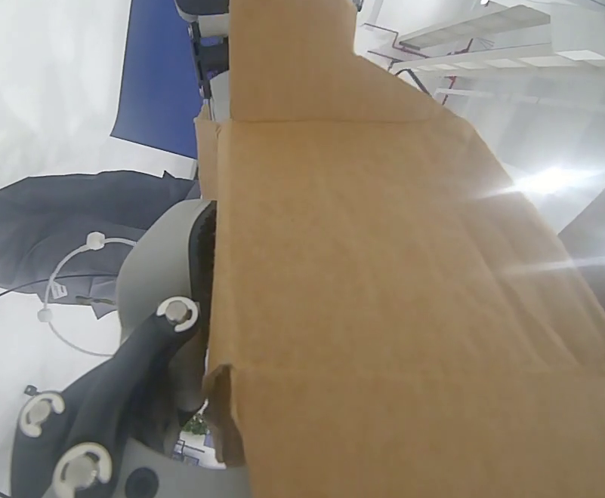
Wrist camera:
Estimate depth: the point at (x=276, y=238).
8.9 cm.

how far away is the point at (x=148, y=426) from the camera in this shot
7.0 cm.

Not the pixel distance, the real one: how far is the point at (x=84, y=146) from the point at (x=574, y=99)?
697.4 cm.

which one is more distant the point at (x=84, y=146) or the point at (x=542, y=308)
The point at (x=84, y=146).

